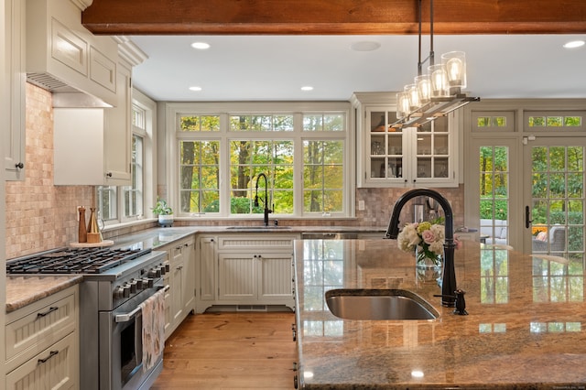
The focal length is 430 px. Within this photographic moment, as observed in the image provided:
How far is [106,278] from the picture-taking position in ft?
6.86

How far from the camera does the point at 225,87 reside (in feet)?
14.6

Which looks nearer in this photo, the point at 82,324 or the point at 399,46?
the point at 82,324

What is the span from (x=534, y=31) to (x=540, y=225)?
336cm

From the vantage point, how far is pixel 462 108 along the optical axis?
196 inches

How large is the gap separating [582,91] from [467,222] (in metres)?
1.90

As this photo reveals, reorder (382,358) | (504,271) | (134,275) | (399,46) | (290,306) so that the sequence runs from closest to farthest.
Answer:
(382,358), (504,271), (134,275), (399,46), (290,306)

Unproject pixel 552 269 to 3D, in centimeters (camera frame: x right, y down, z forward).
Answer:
(129, 37, 212)

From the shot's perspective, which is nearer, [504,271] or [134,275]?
[504,271]

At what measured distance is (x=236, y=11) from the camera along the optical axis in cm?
239

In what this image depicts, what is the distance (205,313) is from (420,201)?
273 centimetres

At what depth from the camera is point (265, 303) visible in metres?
4.59

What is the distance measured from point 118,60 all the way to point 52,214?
1165mm

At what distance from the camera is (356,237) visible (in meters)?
4.59

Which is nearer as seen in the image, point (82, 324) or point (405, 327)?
point (405, 327)

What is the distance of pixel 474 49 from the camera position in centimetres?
335

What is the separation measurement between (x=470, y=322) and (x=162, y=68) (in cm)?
340

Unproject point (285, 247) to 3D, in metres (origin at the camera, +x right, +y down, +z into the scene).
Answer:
(-0.08, 0.56, 4.57)

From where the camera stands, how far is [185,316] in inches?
162

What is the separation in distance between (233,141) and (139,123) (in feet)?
3.58

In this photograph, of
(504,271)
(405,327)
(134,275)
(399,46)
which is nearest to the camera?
(405,327)

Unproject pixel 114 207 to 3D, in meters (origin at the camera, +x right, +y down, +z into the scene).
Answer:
(-1.70, 0.12, 4.07)

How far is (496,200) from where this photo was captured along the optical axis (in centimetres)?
514
